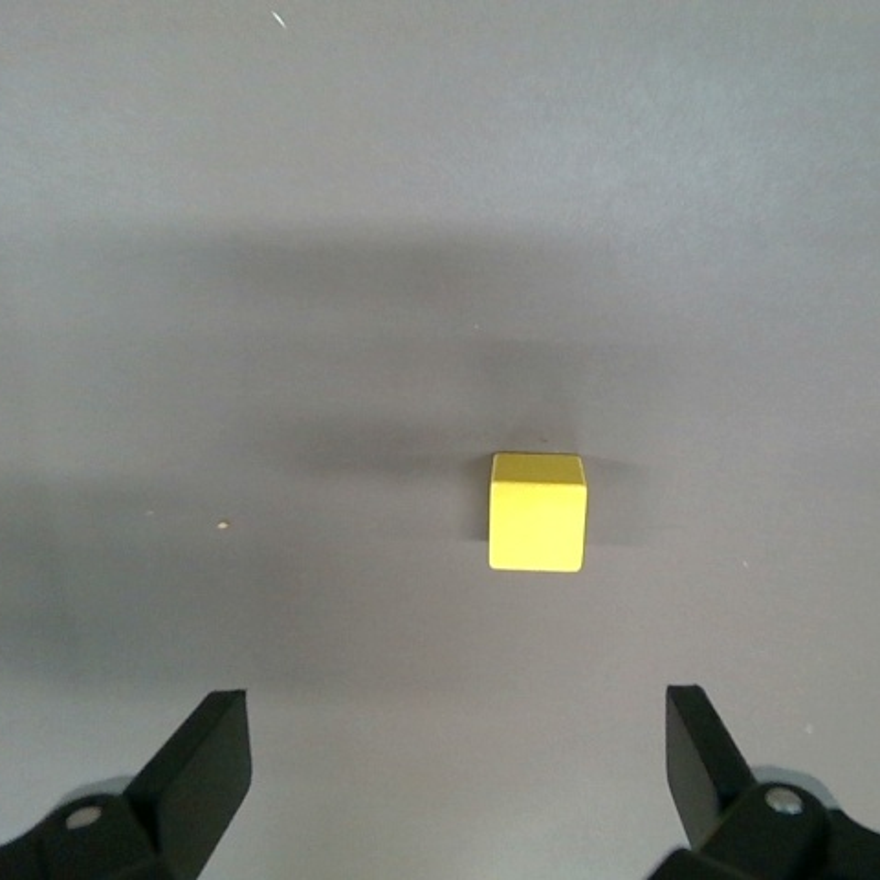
Prompt: 0.9 inches of clearance, enough for the yellow block at (x=539, y=512)?
Response: Nope

Prompt: i need the depth for the yellow block at (x=539, y=512)
No need to be exact.
Response: Around 14 inches

